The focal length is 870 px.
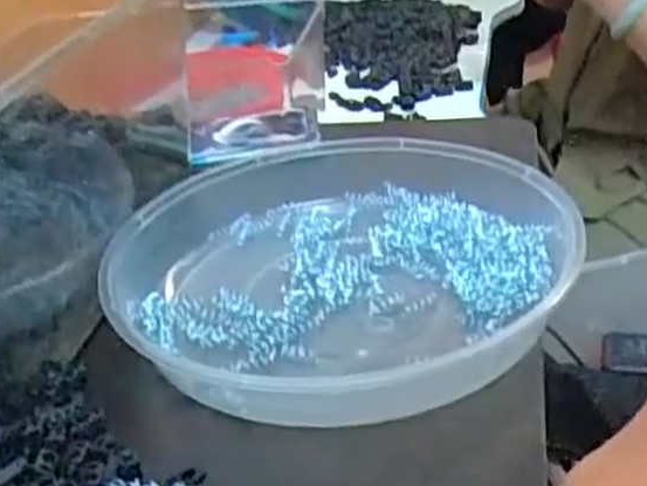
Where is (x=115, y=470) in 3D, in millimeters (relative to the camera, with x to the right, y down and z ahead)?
(-82, 89, 344)

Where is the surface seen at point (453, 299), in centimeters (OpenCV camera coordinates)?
(6.5, 2.8, 43.0)

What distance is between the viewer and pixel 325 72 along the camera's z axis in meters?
1.042

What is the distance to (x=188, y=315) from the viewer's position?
1.447ft

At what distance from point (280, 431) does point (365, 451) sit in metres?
0.038

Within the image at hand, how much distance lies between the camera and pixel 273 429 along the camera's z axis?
0.367 meters

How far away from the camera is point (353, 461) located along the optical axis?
1.145ft

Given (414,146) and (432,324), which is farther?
(414,146)

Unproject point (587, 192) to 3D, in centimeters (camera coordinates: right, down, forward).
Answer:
(28.9, -5.5, 93.9)

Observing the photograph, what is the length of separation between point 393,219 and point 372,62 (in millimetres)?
619

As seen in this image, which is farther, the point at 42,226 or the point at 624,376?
the point at 624,376

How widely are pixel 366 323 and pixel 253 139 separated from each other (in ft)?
0.780

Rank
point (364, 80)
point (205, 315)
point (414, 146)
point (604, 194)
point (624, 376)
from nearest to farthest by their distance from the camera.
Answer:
point (205, 315)
point (414, 146)
point (624, 376)
point (604, 194)
point (364, 80)

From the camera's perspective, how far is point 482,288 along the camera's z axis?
42.7 cm

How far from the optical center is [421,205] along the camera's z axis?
1.639 ft

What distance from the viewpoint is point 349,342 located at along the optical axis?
41.4 cm

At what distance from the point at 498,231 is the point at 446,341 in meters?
0.090

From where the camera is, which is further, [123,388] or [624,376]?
[624,376]

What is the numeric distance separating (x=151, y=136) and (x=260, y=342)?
25.3 centimetres

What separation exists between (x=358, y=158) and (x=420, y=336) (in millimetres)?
163

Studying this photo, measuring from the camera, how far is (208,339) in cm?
42.5

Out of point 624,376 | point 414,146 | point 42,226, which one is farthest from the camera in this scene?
point 624,376

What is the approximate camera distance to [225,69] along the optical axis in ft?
3.217
